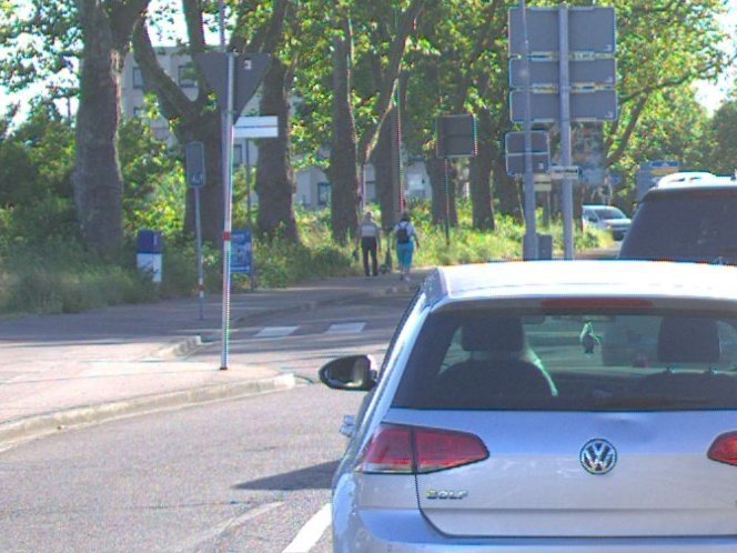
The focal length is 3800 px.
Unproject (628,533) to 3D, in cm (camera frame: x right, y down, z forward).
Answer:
(81, 79, 1176)

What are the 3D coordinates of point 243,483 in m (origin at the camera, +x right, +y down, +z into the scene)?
(-0.75, 1.24, 23.04)

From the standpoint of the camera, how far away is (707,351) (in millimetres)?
11897

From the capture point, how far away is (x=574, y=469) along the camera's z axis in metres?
11.8

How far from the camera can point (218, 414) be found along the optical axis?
31.5m

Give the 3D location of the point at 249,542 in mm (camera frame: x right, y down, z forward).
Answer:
(-588, 1302, 18847)

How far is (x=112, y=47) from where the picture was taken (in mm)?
73932

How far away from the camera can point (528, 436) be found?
11845 millimetres

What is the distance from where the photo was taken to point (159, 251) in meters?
72.9

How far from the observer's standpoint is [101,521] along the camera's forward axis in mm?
20855

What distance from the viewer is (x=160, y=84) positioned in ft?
245

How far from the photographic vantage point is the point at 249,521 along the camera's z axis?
2030cm
